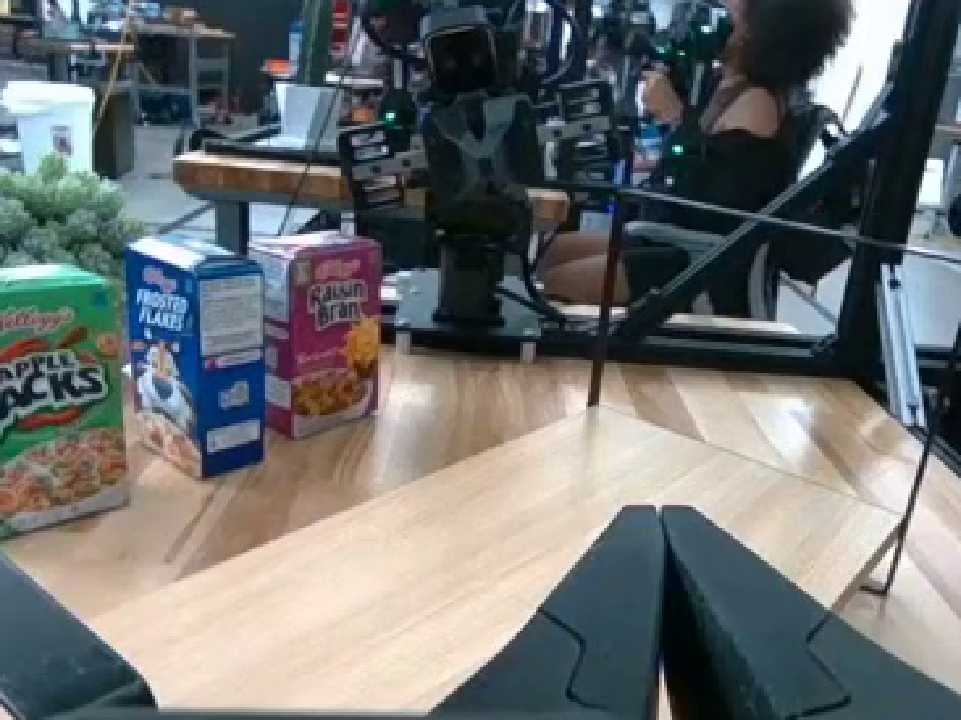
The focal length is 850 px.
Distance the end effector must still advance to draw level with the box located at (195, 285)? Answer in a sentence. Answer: Moving straight along its axis, the tool tip reaches the level of the box located at (195, 285) after 342 mm.
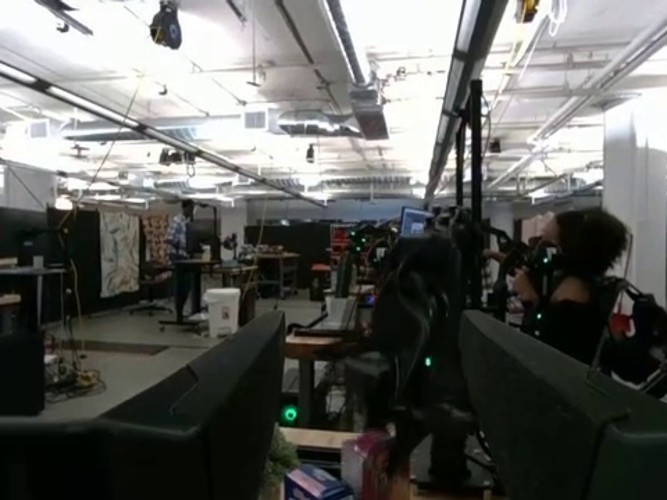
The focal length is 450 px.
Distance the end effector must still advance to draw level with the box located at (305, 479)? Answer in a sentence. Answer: Moving straight along its axis, the tool tip reaches the level of the box located at (305, 479) after 273 mm.
